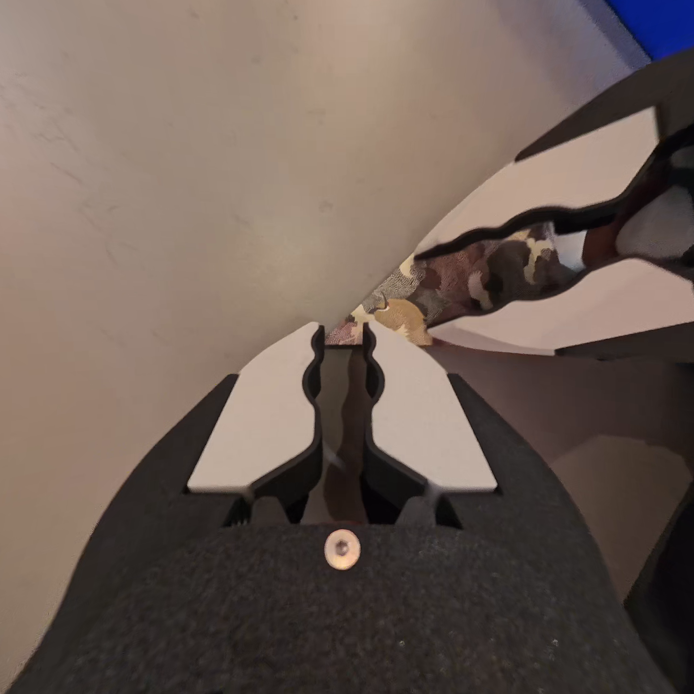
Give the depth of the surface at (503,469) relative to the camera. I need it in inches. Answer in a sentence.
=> The depth of the surface at (503,469) is 2.6 in.
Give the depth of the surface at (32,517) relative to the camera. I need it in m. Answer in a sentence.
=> The surface at (32,517) appears at a camera distance of 0.110 m.
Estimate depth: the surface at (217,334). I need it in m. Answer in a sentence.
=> The depth of the surface at (217,334) is 0.136 m.
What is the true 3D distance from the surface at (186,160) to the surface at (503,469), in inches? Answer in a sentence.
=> The Euclidean distance from the surface at (186,160) to the surface at (503,469) measures 7.2 in.
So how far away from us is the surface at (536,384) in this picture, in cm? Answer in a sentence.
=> Along the camera's viewing axis, the surface at (536,384) is 17.3 cm out.
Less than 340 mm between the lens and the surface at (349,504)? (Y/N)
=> Y
